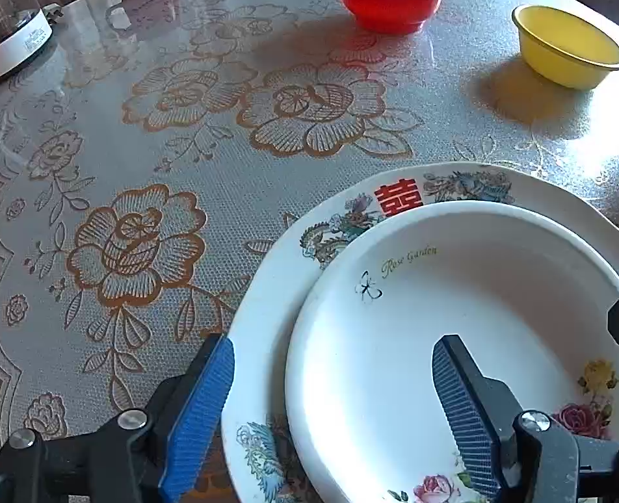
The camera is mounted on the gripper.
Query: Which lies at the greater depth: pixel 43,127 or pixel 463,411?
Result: Pixel 43,127.
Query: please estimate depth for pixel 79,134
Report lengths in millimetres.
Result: 285 mm.
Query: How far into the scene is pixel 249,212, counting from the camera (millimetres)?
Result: 225 mm.
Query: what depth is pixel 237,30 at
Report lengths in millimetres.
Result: 353 mm.
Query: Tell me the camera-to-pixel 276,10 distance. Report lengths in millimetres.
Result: 373 mm.
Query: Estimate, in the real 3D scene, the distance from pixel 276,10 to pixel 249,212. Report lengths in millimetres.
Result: 278 mm.
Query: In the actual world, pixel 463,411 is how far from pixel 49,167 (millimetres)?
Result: 323 mm.
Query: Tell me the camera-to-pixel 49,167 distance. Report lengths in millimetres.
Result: 267 mm.
